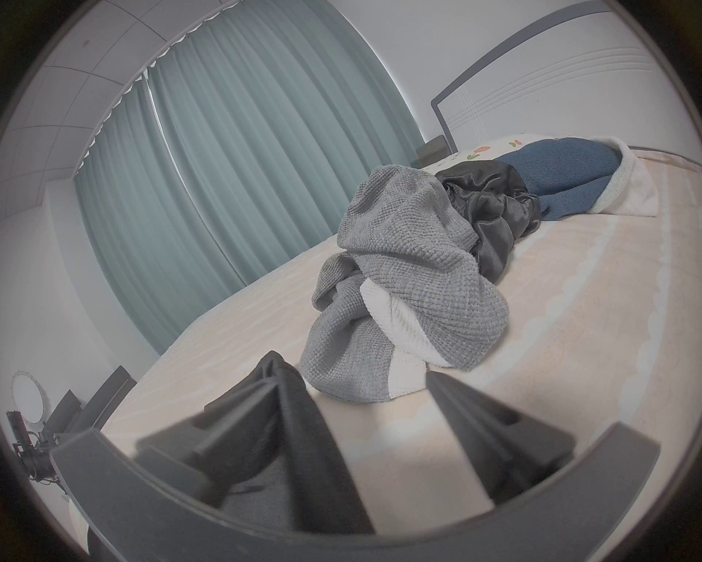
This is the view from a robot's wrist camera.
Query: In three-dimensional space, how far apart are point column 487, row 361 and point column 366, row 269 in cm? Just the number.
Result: 11.1
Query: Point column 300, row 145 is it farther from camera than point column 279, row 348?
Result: yep
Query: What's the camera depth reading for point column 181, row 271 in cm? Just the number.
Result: 127.0
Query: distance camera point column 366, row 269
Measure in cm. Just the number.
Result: 15.7
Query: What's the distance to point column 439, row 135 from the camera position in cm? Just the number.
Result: 93.2
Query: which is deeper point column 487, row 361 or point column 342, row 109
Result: point column 342, row 109
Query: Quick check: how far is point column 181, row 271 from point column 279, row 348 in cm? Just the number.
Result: 170.3
